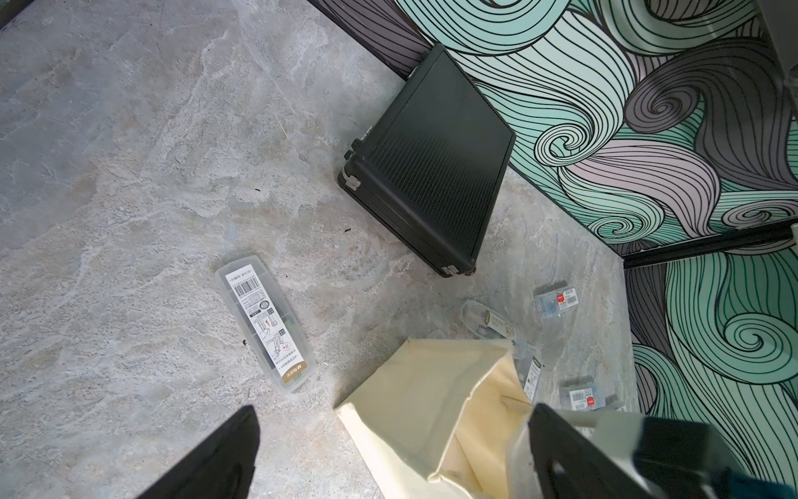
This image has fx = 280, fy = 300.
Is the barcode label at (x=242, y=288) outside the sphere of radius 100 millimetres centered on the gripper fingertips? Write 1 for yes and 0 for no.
1

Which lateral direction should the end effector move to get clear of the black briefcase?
Left

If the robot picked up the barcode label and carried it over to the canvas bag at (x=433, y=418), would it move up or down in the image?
Down

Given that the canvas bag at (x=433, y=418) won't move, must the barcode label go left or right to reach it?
Right

